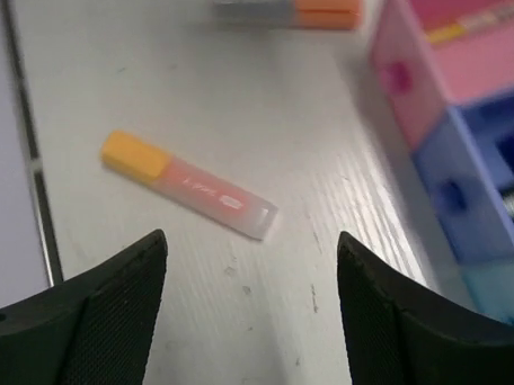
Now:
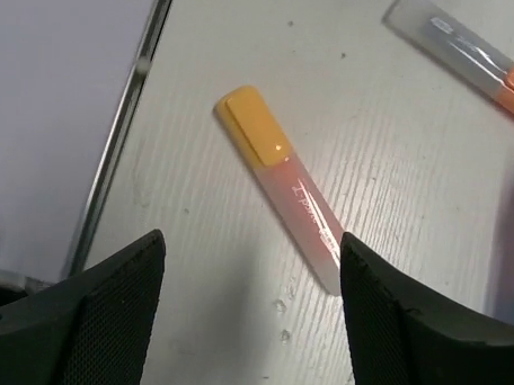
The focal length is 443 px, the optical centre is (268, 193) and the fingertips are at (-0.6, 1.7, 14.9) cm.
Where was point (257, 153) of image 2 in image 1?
[144, 172]
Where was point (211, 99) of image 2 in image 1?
[96, 158]
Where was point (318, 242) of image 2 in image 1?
[225, 208]
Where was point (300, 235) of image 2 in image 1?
[212, 211]
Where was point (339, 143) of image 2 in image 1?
[200, 127]
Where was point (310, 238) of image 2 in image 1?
[219, 208]
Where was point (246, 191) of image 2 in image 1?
[159, 206]
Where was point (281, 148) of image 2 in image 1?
[158, 158]
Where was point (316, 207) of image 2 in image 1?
[207, 184]
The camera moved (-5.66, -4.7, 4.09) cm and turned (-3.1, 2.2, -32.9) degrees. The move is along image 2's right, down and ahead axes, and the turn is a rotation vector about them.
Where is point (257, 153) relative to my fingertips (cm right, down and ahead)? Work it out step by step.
Match in image 1: (144, 172)
Lens distortion: small
With the camera's turn undone = (144, 172) rotated by (3.1, -2.2, 32.9) degrees = (164, 79)
Disparity in x = 164 - 257 = -93 px
Pixels from centre = 164 - 268 = -104 px
Depth = (focal length × move right - pixels from centre × move ahead) / disparity = (443 × (-5.66) - (-104) × 4.09) / (-93) = (-2507.38 - (-425.36)) / (-93) = -2082.02 / (-93) = 22.4 cm
Right of the camera = (x - centre x) × depth / focal length = (257 - 268) × 22.4 / 443 = -0.6 cm
Down from the camera = (y - centre y) × depth / focal length = (153 - 193) × 22.4 / 443 = -2.0 cm
Offset = (right, down, depth) - fingertips = (-0.6, -2.0, 22.4) - (-0.6, 1.7, 14.9) = (0.0, -3.7, 7.5) cm
Between the fingers? no
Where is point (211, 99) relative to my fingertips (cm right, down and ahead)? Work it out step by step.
Match in image 1: (96, 158)
Lens distortion: small
With the camera's turn undone = (96, 158) rotated by (3.1, -2.2, 32.9) degrees = (130, 39)
Disparity in x = 130 - 211 = -81 px
Pixels from centre = 130 - 268 = -138 px
Depth = (focal length × move right - pixels from centre × move ahead) / disparity = (443 × (-5.66) - (-138) × 4.09) / (-81) = (-2507.38 - (-564.42)) / (-81) = -1942.96 / (-81) = 24.0 cm
Right of the camera = (x - centre x) × depth / focal length = (211 - 268) × 24.0 / 443 = -3.1 cm
Down from the camera = (y - centre y) × depth / focal length = (99 - 193) × 24.0 / 443 = -5.1 cm
Offset = (right, down, depth) - fingertips = (-3.1, -5.1, 24.0) - (-0.6, 1.7, 14.9) = (-2.5, -6.8, 9.1) cm
Between the fingers? no
